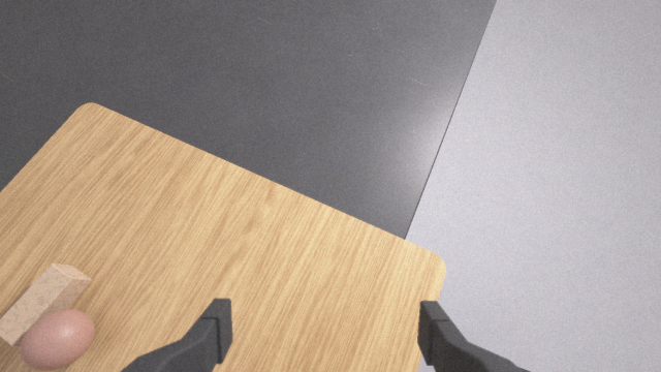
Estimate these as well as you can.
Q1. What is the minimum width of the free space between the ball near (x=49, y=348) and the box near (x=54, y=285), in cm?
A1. 0.4

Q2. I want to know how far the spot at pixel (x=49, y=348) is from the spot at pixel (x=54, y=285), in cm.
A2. 5.3

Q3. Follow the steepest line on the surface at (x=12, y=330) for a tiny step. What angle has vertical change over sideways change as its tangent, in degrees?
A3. 0

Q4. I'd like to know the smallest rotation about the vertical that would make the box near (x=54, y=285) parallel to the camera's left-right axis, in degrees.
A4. 59

